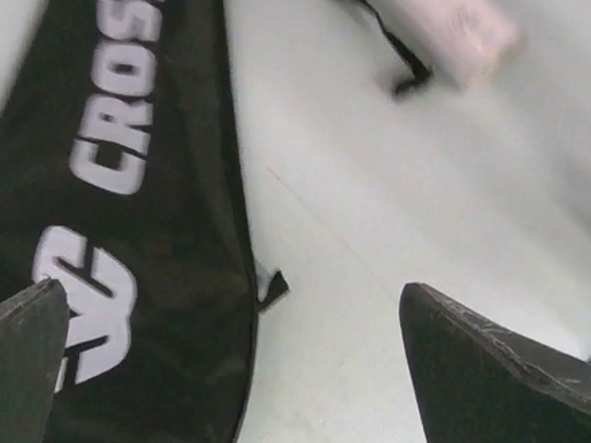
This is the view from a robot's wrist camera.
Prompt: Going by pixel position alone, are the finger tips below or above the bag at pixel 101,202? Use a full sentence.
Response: The finger tips appear below the bag at pixel 101,202 in the picture.

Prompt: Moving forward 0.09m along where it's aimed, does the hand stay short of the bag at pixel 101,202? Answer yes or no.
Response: Yes

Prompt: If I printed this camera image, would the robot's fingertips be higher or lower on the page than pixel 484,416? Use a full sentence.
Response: The robot's fingertips are higher in the camera image.

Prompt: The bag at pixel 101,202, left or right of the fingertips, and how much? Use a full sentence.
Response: Centering the tool tip on the bag at pixel 101,202 calls for a sideways translation of 9.8cm to the left.

